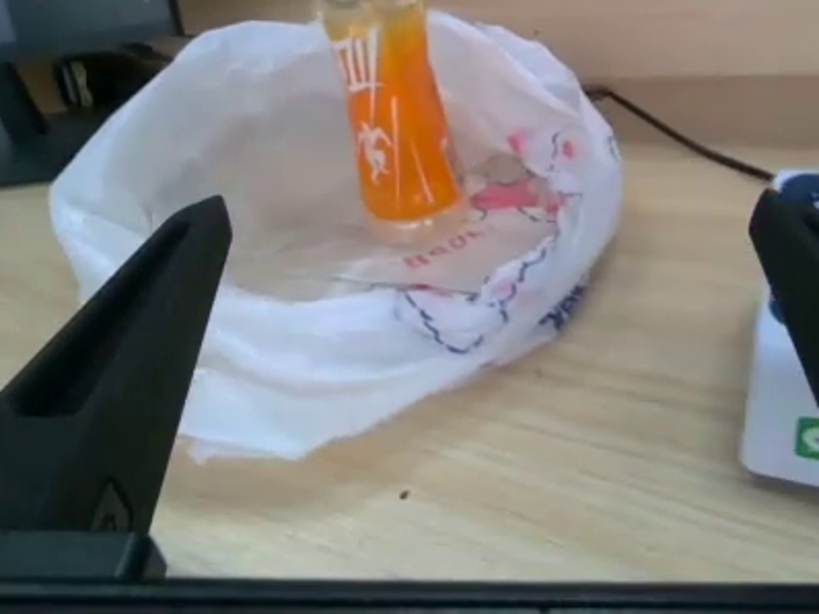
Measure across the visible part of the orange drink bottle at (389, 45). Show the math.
Real span ≈ 5.3 cm
Edges: (333, 54), (427, 40)
Apparent span = √((427 - 333)² + (54 - 40)²) = 95 px
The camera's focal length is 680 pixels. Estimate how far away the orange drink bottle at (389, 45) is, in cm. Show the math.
Depth = focal length · real span / apparent span = 680 · 5.3 / 95 = 37.9 cm
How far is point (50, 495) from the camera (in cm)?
6.6
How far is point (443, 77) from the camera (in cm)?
45.2
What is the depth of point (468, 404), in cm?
29.9
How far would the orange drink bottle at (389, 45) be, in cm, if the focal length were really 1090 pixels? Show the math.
Depth = focal length · real span / apparent span = 1090 · 5.3 / 95 = 60.8 cm
